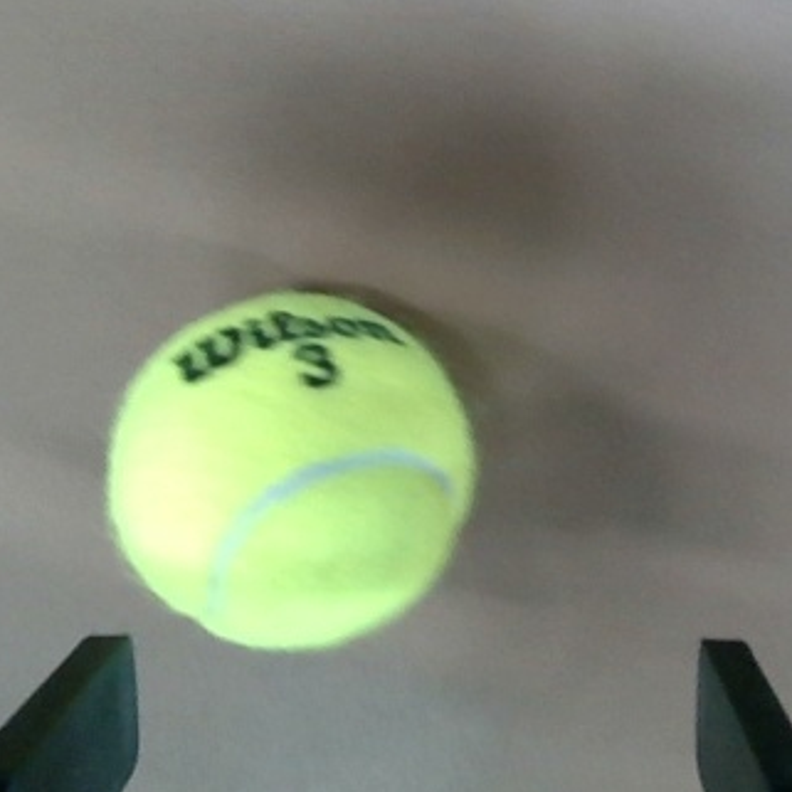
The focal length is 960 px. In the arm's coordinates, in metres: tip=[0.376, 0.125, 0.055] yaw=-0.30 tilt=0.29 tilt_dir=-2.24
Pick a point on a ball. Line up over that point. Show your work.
Ball: at (292, 472)
Spot straight below the gripper: (468, 472)
Gap right in the picture ≈ -0.017 m
Gap up in the picture ≈ 0.042 m
Picture right, in the arm's axes = (cos(yaw), sin(yaw)) = (cos(-0.30), sin(-0.30)) = (0.955, -0.296)
Picture up, in the arm's axes = (-sin(yaw), cos(yaw)) = (0.296, 0.955)
Move = gap right * picture right + gap up * picture up = -0.017 * (0.955, -0.296) + 0.042 * (0.296, 0.955) = (-0.004, 0.045) m
New position = tip + move = (0.376, 0.125) + (-0.004, 0.045) = (0.372, 0.170) m
Distance to move = sqrt((-0.004)^2 + 0.045^2) = 0.045 m
Lined up already (within 0.02 m)? 0.045 >= 0.02, so no
